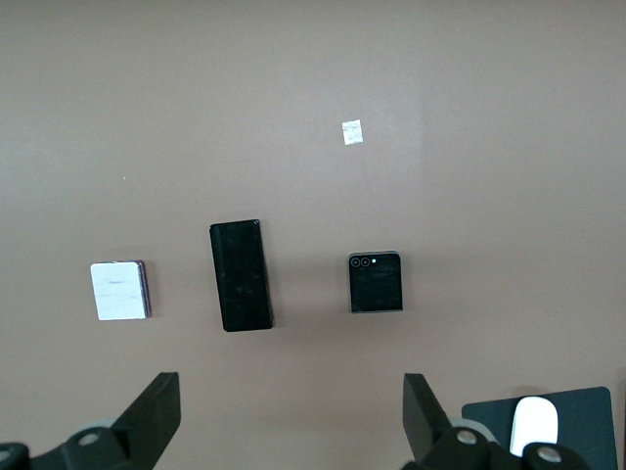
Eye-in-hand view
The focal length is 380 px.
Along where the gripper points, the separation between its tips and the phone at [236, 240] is 0.370 meters.
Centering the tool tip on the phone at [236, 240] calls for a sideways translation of 0.102 meters to the left.
